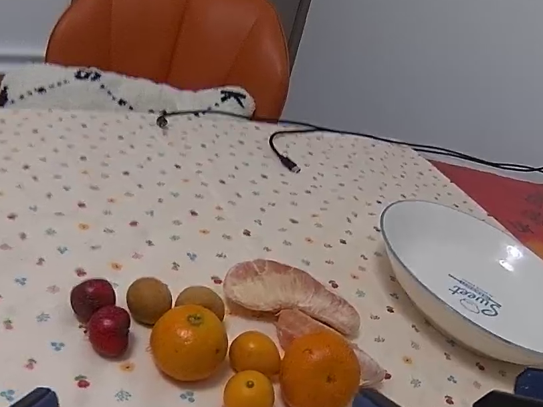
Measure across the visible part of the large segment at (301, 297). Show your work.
True size ≈ 8.7 cm
Endpoints: (224, 278), (357, 311)
Size in the image = √((357 - 224)² + (311 - 278)²) = 137 px
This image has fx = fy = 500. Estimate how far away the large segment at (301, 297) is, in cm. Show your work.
Depth = focal length · true size / size in the image = 500 · 8.7 / 137 = 31.8 cm
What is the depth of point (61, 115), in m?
0.506
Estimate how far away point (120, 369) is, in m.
0.243
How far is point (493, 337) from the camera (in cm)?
27.5
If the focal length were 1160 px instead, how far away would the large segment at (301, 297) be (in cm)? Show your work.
Depth = focal length · true size / size in the image = 1160 · 8.7 / 137 = 73.7 cm
